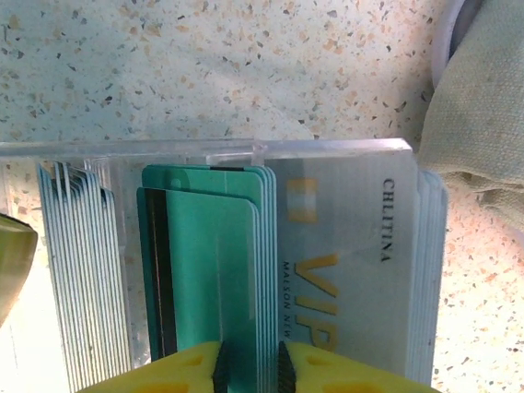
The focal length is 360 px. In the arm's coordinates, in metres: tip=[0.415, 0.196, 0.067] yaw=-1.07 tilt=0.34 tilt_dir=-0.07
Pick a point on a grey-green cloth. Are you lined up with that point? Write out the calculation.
Grey-green cloth: pixel (491, 111)
Going straight down, the gripper lands at: (253, 359)
Gap right in the picture ≈ 0.075 m
Gap up in the picture ≈ 0.065 m
Picture right, in the arm's axes = (cos(yaw), sin(yaw)) = (cos(-1.07), sin(-1.07)) = (0.480, -0.877)
Picture up, in the arm's axes = (-sin(yaw), cos(yaw)) = (0.877, 0.480)
Move = gap right × picture right + gap up × picture up = 0.075 × (0.480, -0.877) + 0.065 × (0.877, 0.480) = (0.093, -0.035) m
Target = tip + move = (0.415, 0.196) + (0.093, -0.035) = (0.508, 0.161) m
Distance to move = √(0.093² + (-0.035)²) = 0.099 m
Lined up (within 0.02 m)? 0.099 ≥ 0.02, so no
